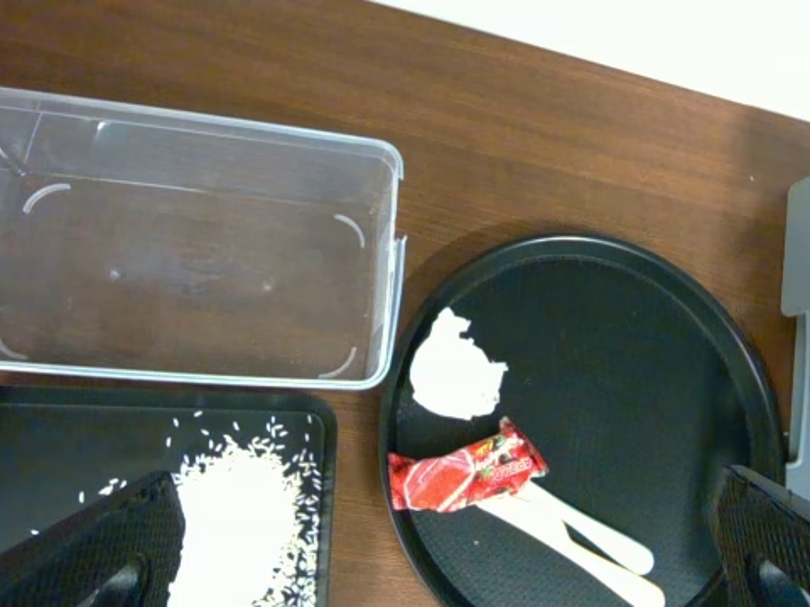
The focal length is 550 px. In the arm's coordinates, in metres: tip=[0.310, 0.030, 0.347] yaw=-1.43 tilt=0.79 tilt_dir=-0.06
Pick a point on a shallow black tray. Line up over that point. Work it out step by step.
Shallow black tray: at (17, 447)
Spot straight below the gripper: (364, 483)
Offset right in the picture ≈ -0.247 m
Offset up in the picture ≈ 0.022 m
Picture right, in the arm's axes = (cos(yaw), sin(yaw)) = (cos(-1.43), sin(-1.43)) = (0.140, -0.990)
Picture up, in the arm's axes = (-sin(yaw), cos(yaw)) = (0.990, 0.140)
Move = offset right × picture right + offset up × picture up = -0.247 × (0.140, -0.990) + 0.022 × (0.990, 0.140) = (-0.013, 0.248) m
Goal = tip + move = (0.310, 0.030) + (-0.013, 0.248) = (0.297, 0.278) m
Length of the move = √((-0.013)² + 0.248²) = 0.248 m
Already lined up (within 0.02 m)? 0.248 ≥ 0.02, so no
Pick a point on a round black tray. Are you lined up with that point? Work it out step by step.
Round black tray: at (637, 395)
Spot straight below the gripper: (364, 483)
Offset right in the picture ≈ 0.242 m
Offset up in the picture ≈ 0.079 m
Picture right, in the arm's axes = (cos(yaw), sin(yaw)) = (cos(-1.43), sin(-1.43)) = (0.140, -0.990)
Picture up, in the arm's axes = (-sin(yaw), cos(yaw)) = (0.990, 0.140)
Move = offset right × picture right + offset up × picture up = 0.242 × (0.140, -0.990) + 0.079 × (0.990, 0.140) = (0.112, -0.229) m
Goal = tip + move = (0.310, 0.030) + (0.112, -0.229) = (0.422, -0.199) m
Length of the move = √(0.112² + (-0.229)²) = 0.255 m
Lined up (within 0.02 m)? 0.255 ≥ 0.02, so no
